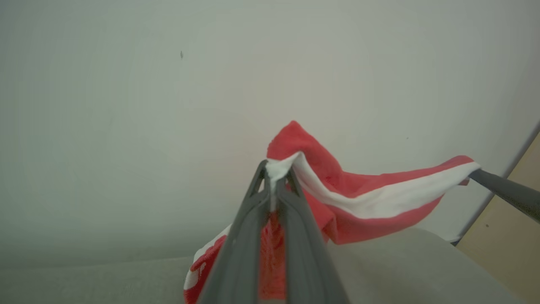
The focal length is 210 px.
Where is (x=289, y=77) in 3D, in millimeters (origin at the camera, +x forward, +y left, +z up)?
(371, -31, 152)

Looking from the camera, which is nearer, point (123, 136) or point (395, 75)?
point (123, 136)

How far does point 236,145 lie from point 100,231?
286mm

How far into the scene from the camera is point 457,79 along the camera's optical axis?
50.3 cm

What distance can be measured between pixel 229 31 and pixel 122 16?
5.56 inches

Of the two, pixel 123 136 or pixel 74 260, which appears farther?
pixel 74 260

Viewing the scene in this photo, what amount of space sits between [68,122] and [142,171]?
0.393 feet

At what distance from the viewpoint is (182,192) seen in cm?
38.2

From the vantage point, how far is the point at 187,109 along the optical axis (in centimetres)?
33.1

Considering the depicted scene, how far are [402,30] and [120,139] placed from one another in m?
0.553

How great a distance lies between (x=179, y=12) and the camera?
0.921 ft

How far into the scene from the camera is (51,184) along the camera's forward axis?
0.984 feet

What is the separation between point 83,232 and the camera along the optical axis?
34.5 centimetres

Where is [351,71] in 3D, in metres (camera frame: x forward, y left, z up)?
(0.408, -0.159, 0.181)

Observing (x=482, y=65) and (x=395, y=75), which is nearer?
(x=395, y=75)

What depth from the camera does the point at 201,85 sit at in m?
0.326

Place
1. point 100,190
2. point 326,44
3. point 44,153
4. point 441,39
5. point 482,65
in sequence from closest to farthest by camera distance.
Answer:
1. point 44,153
2. point 100,190
3. point 326,44
4. point 441,39
5. point 482,65

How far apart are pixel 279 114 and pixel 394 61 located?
0.275 meters

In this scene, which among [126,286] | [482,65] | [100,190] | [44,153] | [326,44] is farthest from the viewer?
[482,65]

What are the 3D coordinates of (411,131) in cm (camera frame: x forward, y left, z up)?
(53.8, -36.9, 7.9)

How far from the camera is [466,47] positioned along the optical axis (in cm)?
46.6

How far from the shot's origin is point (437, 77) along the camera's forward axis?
48.1cm
